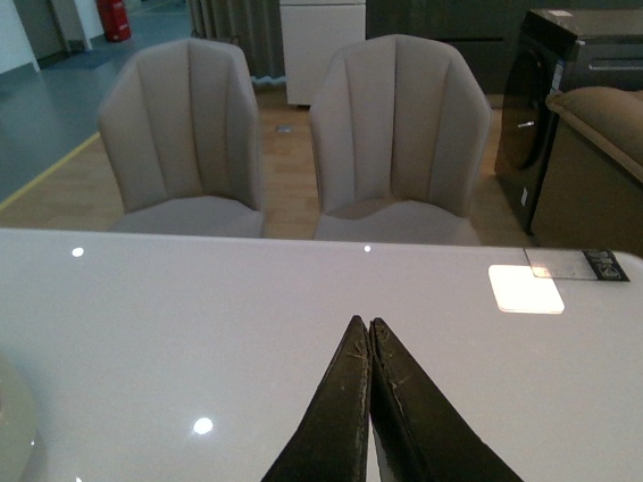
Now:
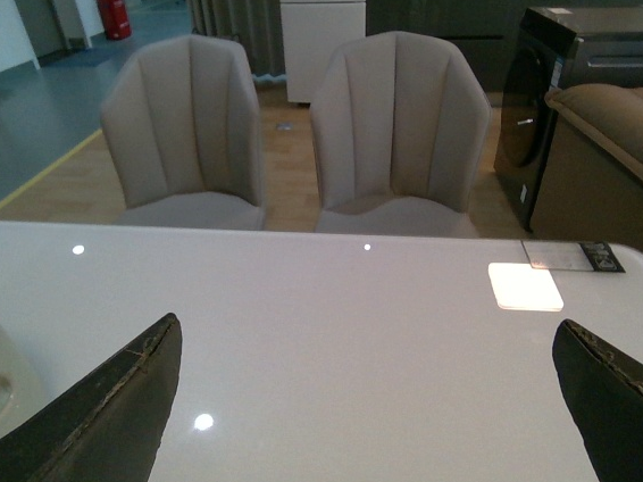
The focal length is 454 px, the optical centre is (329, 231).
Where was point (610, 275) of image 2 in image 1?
[614, 284]
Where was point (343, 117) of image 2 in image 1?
[343, 121]
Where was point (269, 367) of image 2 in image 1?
[267, 379]
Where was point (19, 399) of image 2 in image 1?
[9, 416]
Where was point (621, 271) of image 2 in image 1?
[626, 280]
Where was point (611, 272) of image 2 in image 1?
[616, 281]
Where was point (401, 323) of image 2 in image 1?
[402, 333]
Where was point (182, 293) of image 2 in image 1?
[180, 303]
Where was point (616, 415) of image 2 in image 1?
on the gripper
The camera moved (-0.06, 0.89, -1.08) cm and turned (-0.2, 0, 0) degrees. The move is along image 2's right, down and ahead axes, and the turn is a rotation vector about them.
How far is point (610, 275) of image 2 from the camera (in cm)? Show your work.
Same point in image 1: (614, 284)
Lens distortion: small
Without the rotation = (614, 284) rotated by (0.2, 0, 0) degrees = (614, 282)
Disparity in y = 282 - 275 = 7 px, too small to triangulate
Estimated depth: about 67.4 cm
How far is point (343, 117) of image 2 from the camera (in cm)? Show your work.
Same point in image 1: (343, 121)
Lens distortion: small
Without the rotation = (343, 121) rotated by (0.2, 0, 0) degrees = (343, 119)
Disparity in y = 119 - 117 = 2 px, too small to triangulate
Estimated depth: about 113.2 cm
